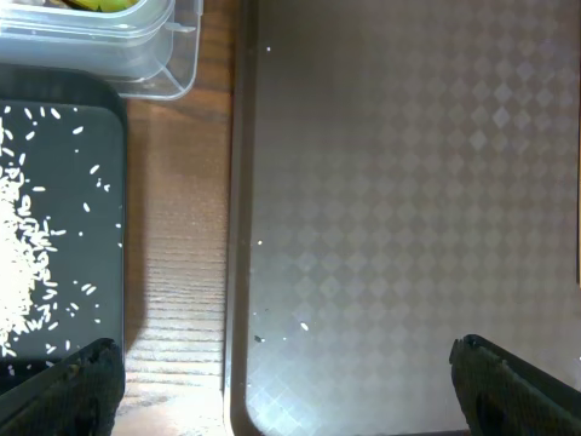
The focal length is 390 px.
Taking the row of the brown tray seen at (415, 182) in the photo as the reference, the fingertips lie below it.
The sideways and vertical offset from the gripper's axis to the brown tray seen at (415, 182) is 93 mm to the right and 27 mm down.
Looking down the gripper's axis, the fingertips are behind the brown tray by 190 mm.
